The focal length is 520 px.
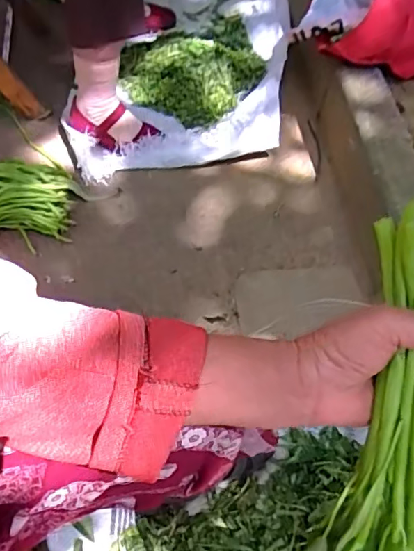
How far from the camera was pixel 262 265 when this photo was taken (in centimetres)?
98.2

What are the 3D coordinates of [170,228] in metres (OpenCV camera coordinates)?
(-0.075, -0.083, 0.994)

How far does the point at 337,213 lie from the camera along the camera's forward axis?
1063 millimetres

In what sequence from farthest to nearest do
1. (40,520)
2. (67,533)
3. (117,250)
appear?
(117,250)
(67,533)
(40,520)

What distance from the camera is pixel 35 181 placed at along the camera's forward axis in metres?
0.953

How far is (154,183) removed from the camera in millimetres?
1038

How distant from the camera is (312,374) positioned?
1.045ft

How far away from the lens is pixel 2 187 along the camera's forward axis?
2.988 ft

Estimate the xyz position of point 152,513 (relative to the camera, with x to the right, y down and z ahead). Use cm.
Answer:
(-7.9, 34.7, 70.6)

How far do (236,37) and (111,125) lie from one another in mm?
414

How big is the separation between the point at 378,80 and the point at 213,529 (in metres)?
0.866

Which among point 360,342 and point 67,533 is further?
point 67,533

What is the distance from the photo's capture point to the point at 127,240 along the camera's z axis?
98.1cm

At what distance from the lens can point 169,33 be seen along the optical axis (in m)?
1.221

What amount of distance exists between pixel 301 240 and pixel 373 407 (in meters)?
0.681

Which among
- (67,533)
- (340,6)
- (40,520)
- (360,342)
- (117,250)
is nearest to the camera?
(360,342)

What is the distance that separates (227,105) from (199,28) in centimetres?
23.4

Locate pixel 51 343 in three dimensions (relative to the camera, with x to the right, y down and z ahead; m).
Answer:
(-0.100, 0.044, 0.316)

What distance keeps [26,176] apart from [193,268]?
0.349 metres

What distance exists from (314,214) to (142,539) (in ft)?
2.274

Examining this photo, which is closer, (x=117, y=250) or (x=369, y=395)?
(x=369, y=395)

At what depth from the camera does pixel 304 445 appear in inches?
31.08
